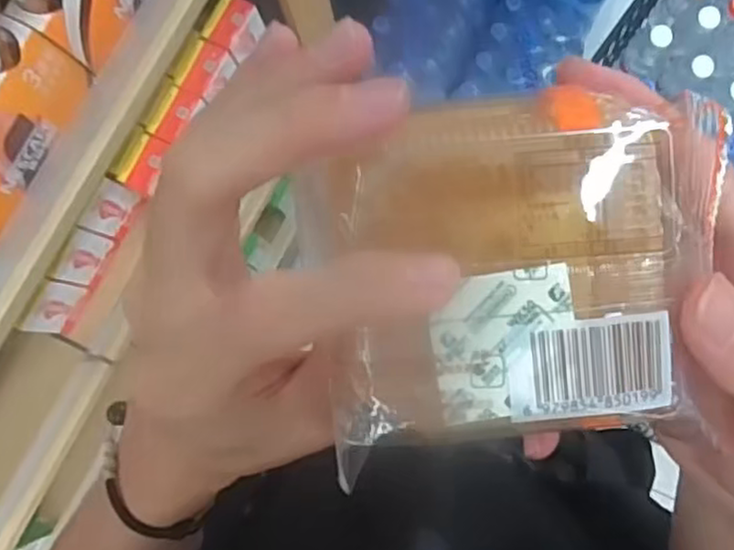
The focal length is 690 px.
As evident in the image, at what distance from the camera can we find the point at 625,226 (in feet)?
0.515

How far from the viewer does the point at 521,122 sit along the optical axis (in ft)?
0.520

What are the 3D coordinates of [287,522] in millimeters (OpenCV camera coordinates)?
(-40, 135, 389)

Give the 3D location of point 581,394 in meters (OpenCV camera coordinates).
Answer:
(0.054, 0.029, 0.165)

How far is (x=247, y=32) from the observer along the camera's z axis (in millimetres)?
852

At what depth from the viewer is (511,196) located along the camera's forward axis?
15.9cm

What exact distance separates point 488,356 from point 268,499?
0.949ft

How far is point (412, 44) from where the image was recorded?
1.270 metres

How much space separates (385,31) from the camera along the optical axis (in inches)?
50.19

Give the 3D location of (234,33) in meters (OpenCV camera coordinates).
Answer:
(-0.147, -0.283, 0.834)

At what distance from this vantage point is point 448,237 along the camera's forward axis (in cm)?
16.3

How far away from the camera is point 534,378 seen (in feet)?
0.543

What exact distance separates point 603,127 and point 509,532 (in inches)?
9.85

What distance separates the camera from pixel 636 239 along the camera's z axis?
0.157 m
